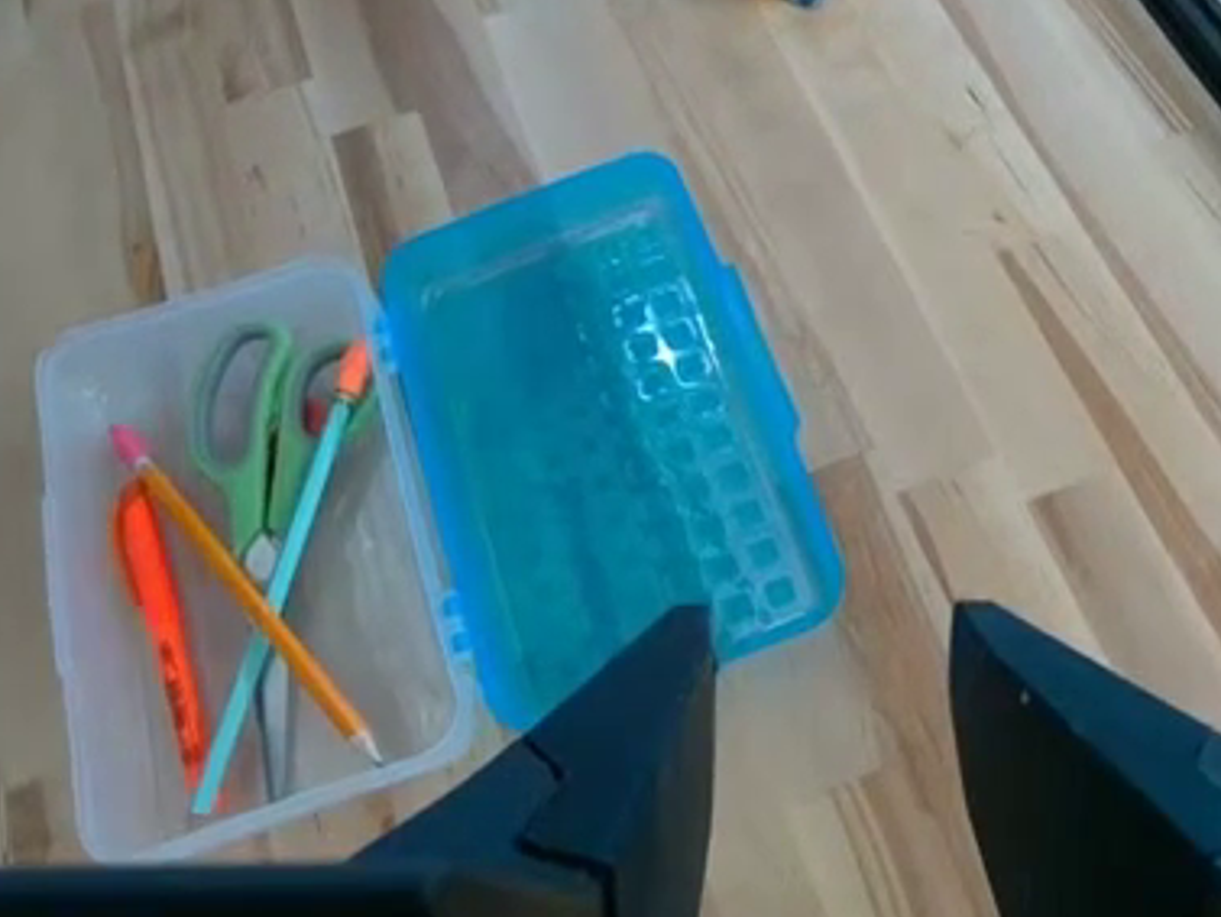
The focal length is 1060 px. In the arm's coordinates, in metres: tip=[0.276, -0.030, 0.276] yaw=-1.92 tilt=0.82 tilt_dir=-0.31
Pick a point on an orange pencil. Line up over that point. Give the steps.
Orange pencil: at (247, 601)
Going straight down, the gripper lands at: (808, 886)
Gap right in the picture ≈ -0.211 m
Gap up in the picture ≈ 0.097 m
Picture right, in the arm's axes = (cos(yaw), sin(yaw)) = (cos(-1.92), sin(-1.92)) = (-0.342, -0.940)
Picture up, in the arm's axes = (-sin(yaw), cos(yaw)) = (0.940, -0.342)
Move = gap right × picture right + gap up × picture up = -0.211 × (-0.342, -0.940) + 0.097 × (0.940, -0.342) = (0.163, 0.165) m
Goal = tip + move = (0.276, -0.030) + (0.163, 0.165) = (0.439, 0.135) m
Length of the move = √(0.163² + 0.165²) = 0.232 m
Lined up to begin with (within 0.02 m)? 0.232 ≥ 0.02, so no
